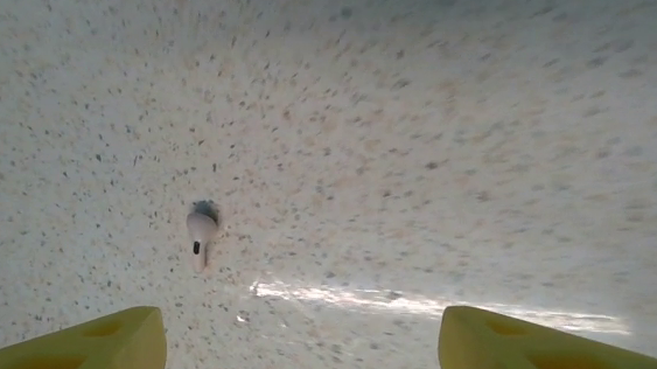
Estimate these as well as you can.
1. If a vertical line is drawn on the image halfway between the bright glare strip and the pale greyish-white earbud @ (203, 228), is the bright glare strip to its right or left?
right
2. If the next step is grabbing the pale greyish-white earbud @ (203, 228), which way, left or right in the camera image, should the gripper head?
left
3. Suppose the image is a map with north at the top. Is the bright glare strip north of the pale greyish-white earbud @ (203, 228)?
no
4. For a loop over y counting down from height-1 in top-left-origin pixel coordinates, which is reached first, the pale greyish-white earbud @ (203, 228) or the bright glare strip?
the bright glare strip
